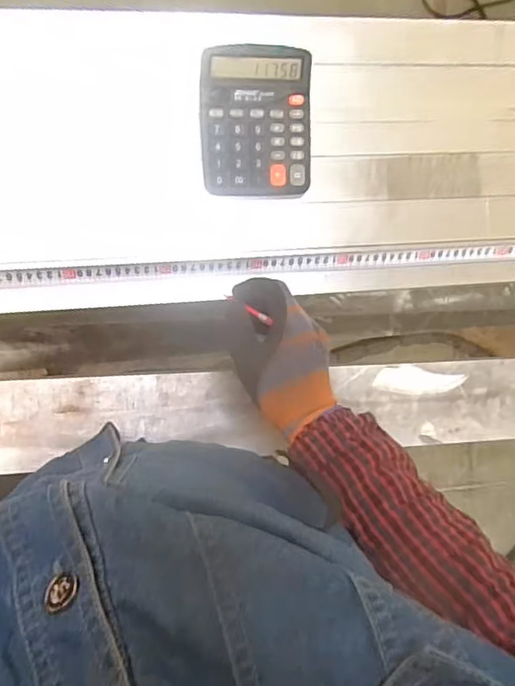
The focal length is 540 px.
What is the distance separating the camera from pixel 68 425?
0.571 meters

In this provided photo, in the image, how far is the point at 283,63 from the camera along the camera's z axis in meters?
0.569

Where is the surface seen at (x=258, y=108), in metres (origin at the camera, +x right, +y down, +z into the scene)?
(0.001, -0.244, 0.571)

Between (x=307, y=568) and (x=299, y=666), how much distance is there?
0.121 ft

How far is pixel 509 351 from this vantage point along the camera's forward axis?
1544 millimetres

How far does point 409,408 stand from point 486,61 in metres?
0.409

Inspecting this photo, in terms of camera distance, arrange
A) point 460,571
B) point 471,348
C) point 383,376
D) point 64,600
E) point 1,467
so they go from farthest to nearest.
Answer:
point 471,348 > point 383,376 > point 1,467 > point 460,571 > point 64,600

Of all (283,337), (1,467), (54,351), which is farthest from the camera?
(54,351)

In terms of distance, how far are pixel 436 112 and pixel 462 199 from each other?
10.3cm

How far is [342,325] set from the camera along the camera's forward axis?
0.945 meters

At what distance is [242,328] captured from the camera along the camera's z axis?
1.718ft

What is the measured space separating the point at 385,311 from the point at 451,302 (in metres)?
0.118

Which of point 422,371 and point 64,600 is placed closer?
point 64,600

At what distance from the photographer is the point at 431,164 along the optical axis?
0.638 metres

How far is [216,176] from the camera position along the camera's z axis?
0.575 m

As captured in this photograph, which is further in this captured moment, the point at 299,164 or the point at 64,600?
the point at 299,164

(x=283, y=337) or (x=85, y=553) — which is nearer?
(x=85, y=553)

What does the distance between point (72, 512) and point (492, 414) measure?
564 mm

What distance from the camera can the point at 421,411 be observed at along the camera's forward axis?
2.134ft

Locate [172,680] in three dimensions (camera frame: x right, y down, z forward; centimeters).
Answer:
(-3.3, 13.1, 20.6)

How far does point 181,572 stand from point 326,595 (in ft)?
0.203

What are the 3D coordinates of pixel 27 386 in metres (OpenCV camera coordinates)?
(-0.244, 0.046, 0.563)

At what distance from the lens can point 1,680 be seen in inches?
8.47
